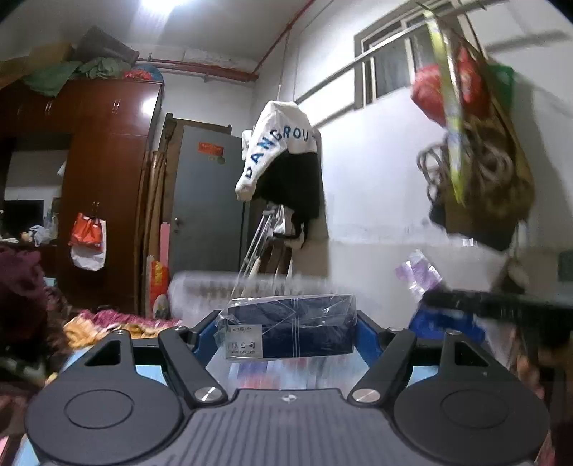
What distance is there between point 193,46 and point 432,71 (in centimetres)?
289.5

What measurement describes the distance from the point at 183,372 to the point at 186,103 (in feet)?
10.579

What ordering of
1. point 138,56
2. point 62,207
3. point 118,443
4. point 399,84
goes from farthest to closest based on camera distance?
point 138,56 → point 62,207 → point 399,84 → point 118,443

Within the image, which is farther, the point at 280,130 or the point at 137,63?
the point at 137,63

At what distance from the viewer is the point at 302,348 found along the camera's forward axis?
123mm

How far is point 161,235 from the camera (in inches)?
96.38

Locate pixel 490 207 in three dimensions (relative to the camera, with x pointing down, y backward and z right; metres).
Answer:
(-0.100, -0.439, 0.435)

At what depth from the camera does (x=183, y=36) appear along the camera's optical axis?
6.695 ft

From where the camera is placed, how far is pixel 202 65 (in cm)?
243.5

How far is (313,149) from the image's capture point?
1474 millimetres

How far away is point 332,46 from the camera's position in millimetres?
1366

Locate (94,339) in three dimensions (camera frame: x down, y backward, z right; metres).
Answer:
(0.336, -0.816, -0.759)

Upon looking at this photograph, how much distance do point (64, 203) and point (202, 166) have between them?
1418 millimetres

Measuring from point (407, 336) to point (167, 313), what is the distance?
2595mm

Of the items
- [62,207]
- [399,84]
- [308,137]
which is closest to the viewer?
[399,84]

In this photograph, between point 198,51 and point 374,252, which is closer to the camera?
point 374,252

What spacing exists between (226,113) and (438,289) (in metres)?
3.142

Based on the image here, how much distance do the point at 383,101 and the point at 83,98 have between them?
249.3 cm

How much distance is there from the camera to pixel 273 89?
2213 mm

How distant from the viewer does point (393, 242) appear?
0.981 m

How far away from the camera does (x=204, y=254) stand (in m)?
2.608

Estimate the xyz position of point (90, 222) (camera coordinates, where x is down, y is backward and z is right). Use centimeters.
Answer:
(-27.0, -177.1, -162.8)
